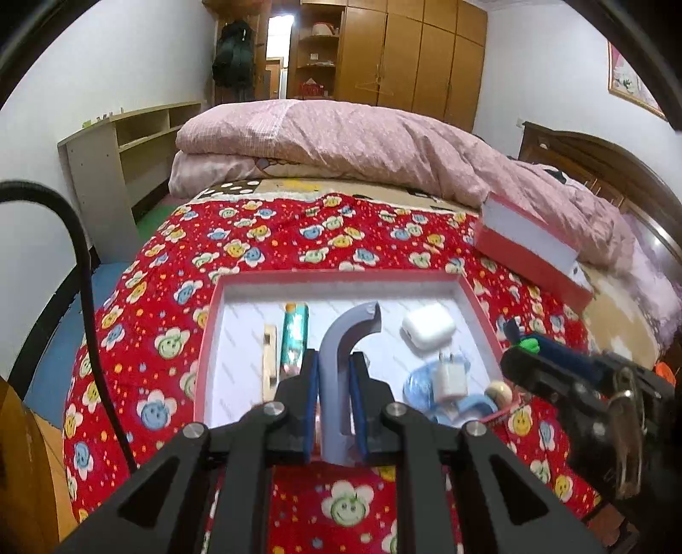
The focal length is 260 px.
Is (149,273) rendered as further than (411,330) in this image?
Yes

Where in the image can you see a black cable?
(85, 277)

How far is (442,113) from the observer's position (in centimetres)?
218.4

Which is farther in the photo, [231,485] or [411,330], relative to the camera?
[411,330]

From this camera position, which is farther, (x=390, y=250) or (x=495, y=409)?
(x=390, y=250)

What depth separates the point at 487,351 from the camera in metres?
0.241

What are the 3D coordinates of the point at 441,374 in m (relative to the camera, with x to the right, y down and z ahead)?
(0.093, 0.069, 0.195)

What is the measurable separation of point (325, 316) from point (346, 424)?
173mm

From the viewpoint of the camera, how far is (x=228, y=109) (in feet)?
1.988

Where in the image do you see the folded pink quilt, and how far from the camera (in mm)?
(341, 137), 619 mm

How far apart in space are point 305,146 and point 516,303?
58.4cm

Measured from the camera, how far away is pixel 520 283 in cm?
36.8

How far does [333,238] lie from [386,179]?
1.237 ft

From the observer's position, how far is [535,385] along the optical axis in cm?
9.0

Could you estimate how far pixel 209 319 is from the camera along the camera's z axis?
0.216m

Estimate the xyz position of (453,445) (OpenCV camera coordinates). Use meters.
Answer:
(0.039, 0.049, 0.065)

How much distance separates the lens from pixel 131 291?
10.93 inches

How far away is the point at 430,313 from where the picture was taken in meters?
0.257

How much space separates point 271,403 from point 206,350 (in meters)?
0.149

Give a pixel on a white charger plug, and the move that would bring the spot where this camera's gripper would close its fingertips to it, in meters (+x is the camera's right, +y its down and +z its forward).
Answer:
(450, 375), offset (0.099, 0.034, 0.060)

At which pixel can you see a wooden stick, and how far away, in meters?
[270,362], 0.216 meters

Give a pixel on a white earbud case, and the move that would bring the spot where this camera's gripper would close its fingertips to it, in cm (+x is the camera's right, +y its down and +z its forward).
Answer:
[429, 330], offset (9.8, 0.4, 11.3)

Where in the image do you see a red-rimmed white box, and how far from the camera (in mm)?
(341,278), 278 mm
